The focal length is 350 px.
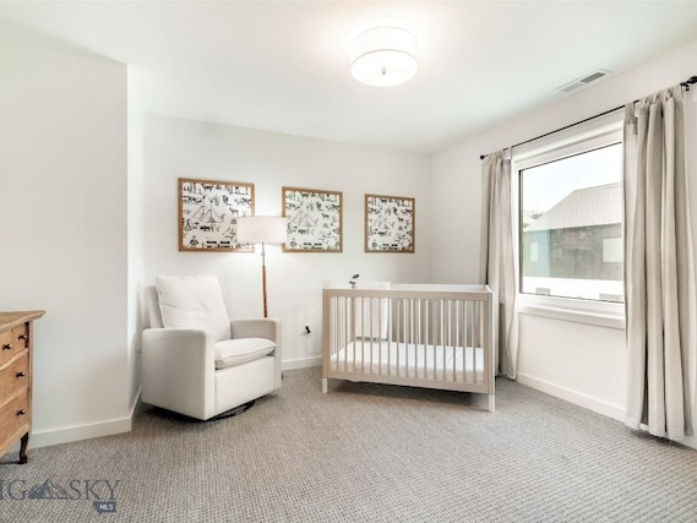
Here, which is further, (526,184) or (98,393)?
(526,184)

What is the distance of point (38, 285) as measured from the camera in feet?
6.96

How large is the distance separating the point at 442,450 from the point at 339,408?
33.9 inches

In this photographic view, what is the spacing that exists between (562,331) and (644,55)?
1.95 metres

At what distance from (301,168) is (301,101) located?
36.0 inches

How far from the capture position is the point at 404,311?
9.22 feet

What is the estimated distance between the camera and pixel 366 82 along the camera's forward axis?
2034 millimetres

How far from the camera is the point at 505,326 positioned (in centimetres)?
315

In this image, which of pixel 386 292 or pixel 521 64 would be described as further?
pixel 386 292

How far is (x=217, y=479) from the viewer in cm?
177

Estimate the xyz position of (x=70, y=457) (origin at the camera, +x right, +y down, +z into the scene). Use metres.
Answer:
(-1.53, 1.09, 2.01)

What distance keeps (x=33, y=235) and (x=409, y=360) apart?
2583 millimetres

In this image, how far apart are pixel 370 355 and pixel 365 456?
0.93 meters

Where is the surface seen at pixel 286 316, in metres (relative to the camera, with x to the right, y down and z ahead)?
(-0.63, 0.56, 3.59)

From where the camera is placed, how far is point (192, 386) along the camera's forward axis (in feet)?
7.64

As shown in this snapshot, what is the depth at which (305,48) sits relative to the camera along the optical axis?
2077 mm

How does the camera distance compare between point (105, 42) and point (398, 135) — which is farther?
point (398, 135)

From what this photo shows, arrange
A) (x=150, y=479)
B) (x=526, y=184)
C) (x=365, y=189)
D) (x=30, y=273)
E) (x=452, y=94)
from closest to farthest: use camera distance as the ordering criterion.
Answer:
(x=150, y=479) → (x=30, y=273) → (x=452, y=94) → (x=526, y=184) → (x=365, y=189)

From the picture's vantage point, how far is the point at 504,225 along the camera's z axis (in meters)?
3.13

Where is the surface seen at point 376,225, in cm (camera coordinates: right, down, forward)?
(33, -41, 400)

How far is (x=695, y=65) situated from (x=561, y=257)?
1437 millimetres

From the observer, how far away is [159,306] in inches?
110

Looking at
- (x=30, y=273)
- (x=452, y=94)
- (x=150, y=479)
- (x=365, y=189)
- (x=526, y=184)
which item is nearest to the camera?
(x=150, y=479)
